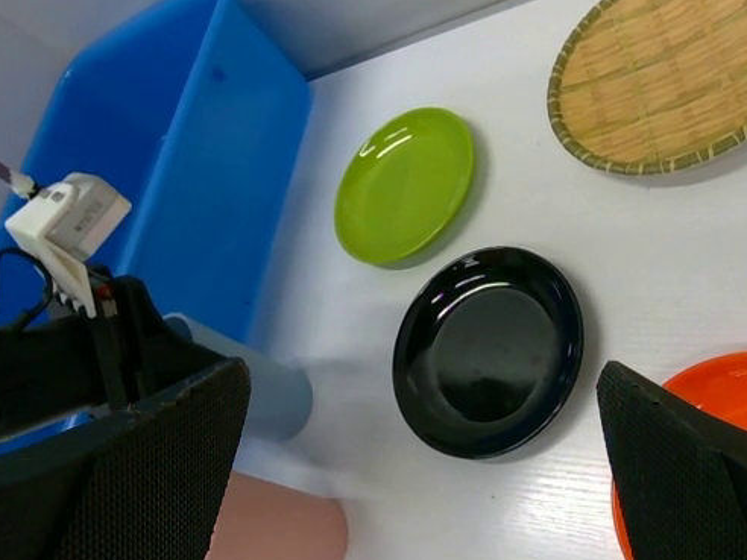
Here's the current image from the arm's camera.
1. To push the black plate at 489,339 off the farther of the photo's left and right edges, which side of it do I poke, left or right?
Right
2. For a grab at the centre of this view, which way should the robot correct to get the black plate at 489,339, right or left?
Right
